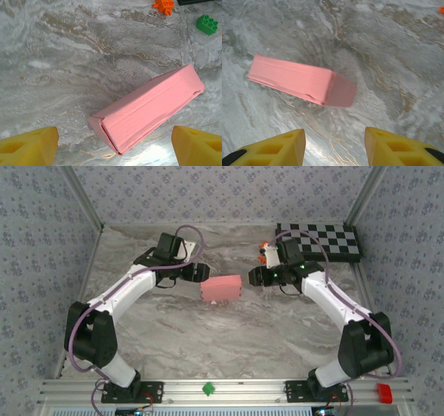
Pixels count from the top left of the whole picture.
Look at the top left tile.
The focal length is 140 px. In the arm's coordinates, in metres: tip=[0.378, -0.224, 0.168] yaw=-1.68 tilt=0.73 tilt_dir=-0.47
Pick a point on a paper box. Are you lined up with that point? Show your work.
Paper box: at (149, 108)
Where the gripper would land, going straight down: (98, 127)
Error right in the picture ≈ 0.057 m
Error up in the picture ≈ 0.019 m
Picture right, in the arm's axes = (cos(yaw), sin(yaw)) = (cos(-1.68), sin(-1.68)) = (-0.109, -0.994)
Picture up, in the arm's axes = (-sin(yaw), cos(yaw)) = (0.994, -0.109)
Move = error right × picture right + error up × picture up = 0.057 × (-0.109, -0.994) + 0.019 × (0.994, -0.109) = (0.013, -0.059) m
Goal = tip + move = (0.378, -0.224) + (0.013, -0.059) = (0.391, -0.283) m
Distance to move = √(0.013² + (-0.059)²) = 0.060 m
Lined up (within 0.02 m)? 0.060 ≥ 0.02, so no
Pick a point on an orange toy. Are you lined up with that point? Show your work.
Orange toy: at (163, 5)
Where the gripper would land, going straight down: (98, 127)
Error right in the picture ≈ 0.160 m
Error up in the picture ≈ 0.260 m
Picture right, in the arm's axes = (cos(yaw), sin(yaw)) = (cos(-1.68), sin(-1.68)) = (-0.109, -0.994)
Picture up, in the arm's axes = (-sin(yaw), cos(yaw)) = (0.994, -0.109)
Move = error right × picture right + error up × picture up = 0.160 × (-0.109, -0.994) + 0.260 × (0.994, -0.109) = (0.241, -0.187) m
Goal = tip + move = (0.378, -0.224) + (0.241, -0.187) = (0.619, -0.411) m
Distance to move = √(0.241² + (-0.187)²) = 0.305 m
Lined up (within 0.02 m)? 0.305 ≥ 0.02, so no
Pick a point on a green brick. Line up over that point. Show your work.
Green brick: at (207, 24)
Where the gripper would land, going straight down: (98, 127)
Error right in the picture ≈ 0.292 m
Error up in the picture ≈ 0.239 m
Picture right, in the arm's axes = (cos(yaw), sin(yaw)) = (cos(-1.68), sin(-1.68)) = (-0.109, -0.994)
Picture up, in the arm's axes = (-sin(yaw), cos(yaw)) = (0.994, -0.109)
Move = error right × picture right + error up × picture up = 0.292 × (-0.109, -0.994) + 0.239 × (0.994, -0.109) = (0.206, -0.316) m
Goal = tip + move = (0.378, -0.224) + (0.206, -0.316) = (0.584, -0.540) m
Distance to move = √(0.206² + (-0.316)²) = 0.377 m
Lined up to begin with (within 0.02 m)? 0.377 ≥ 0.02, so no
